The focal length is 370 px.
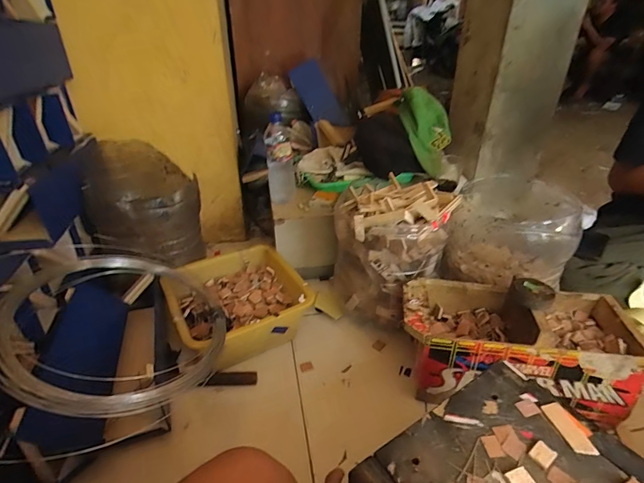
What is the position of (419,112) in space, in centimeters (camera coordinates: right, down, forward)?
(26.6, -35.0, 100.8)

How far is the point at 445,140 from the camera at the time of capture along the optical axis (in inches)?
41.41

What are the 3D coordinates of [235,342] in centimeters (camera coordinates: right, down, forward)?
(-16.5, 19.3, 70.8)

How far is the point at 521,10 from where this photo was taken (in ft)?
3.260

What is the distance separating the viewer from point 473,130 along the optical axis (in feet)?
3.971

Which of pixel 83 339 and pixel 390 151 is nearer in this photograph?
pixel 83 339

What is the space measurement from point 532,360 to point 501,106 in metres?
0.795

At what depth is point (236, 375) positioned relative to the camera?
735 millimetres

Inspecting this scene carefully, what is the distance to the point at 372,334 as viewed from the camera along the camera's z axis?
83.9cm

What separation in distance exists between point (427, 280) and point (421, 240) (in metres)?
0.088

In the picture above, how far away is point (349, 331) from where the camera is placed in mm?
856

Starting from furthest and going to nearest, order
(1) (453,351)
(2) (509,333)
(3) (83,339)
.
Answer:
(3) (83,339)
(2) (509,333)
(1) (453,351)

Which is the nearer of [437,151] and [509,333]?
[509,333]

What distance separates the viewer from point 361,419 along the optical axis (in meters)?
0.668

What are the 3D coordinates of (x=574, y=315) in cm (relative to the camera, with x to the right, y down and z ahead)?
(48.7, 14.4, 71.6)

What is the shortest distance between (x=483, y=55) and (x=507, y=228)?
2.273 ft

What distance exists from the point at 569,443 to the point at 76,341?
0.920 metres

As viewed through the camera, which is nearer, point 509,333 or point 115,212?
point 509,333

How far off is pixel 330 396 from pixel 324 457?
4.54 inches

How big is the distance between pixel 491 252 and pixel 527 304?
5.37 inches

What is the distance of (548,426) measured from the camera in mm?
435

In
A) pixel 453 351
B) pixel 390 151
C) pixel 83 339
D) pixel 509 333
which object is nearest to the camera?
pixel 453 351

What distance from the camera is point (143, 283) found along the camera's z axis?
2.625ft
